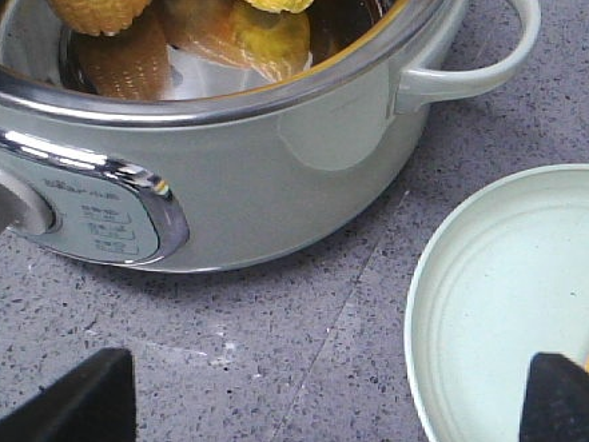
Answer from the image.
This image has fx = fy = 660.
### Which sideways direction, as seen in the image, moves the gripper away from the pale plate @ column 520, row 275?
left

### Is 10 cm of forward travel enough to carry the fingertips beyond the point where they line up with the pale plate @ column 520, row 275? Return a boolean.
False

